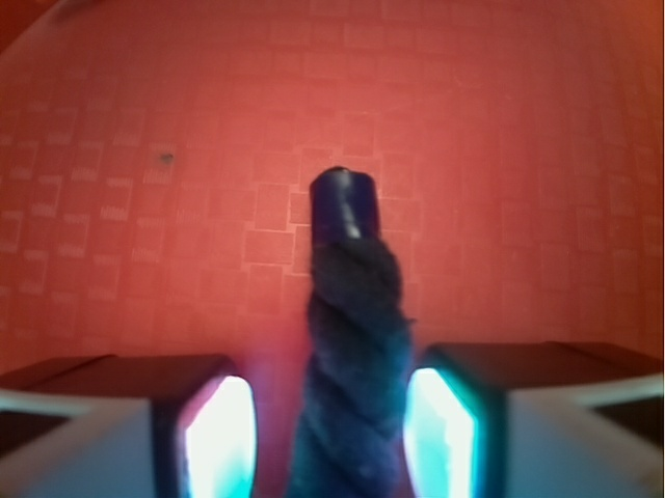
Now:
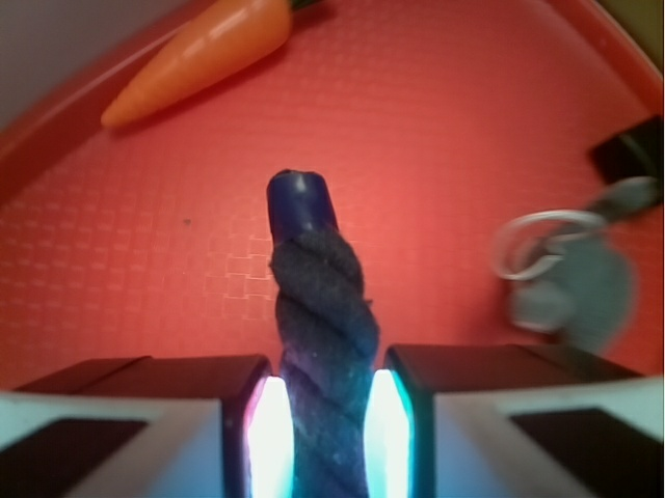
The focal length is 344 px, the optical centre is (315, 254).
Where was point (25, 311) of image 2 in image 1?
out of view
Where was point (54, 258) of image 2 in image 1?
out of view
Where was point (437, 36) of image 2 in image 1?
out of view
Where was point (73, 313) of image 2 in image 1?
out of view
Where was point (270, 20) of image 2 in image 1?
out of view
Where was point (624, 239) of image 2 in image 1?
out of view
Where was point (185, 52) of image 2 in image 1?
out of view
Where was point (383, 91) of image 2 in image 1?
out of view
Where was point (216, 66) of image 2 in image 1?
out of view
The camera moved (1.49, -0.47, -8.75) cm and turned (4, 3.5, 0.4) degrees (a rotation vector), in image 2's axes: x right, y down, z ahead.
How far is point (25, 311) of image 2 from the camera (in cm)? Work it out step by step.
Match in image 1: out of view, so can't triangulate
Depth ≈ 14.5 cm
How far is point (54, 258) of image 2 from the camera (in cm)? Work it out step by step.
Match in image 1: out of view, so can't triangulate
Depth ≈ 14.9 cm
